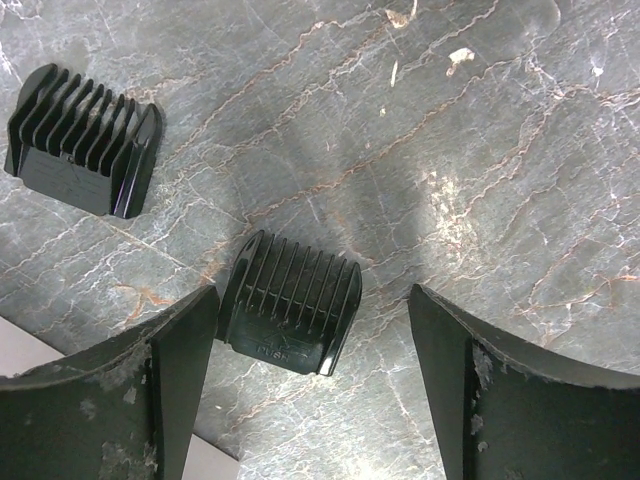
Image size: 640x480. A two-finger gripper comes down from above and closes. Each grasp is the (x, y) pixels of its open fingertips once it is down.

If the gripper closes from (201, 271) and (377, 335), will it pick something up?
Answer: Yes

